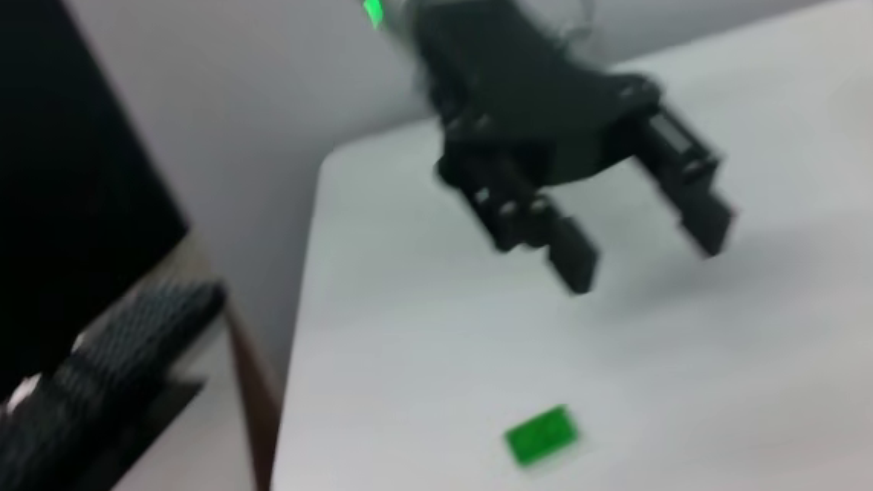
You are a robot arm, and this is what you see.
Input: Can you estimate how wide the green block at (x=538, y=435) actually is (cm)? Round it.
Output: around 2 cm
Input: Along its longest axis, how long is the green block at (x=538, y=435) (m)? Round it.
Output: around 0.03 m
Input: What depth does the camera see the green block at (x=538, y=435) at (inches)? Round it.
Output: around 16 in
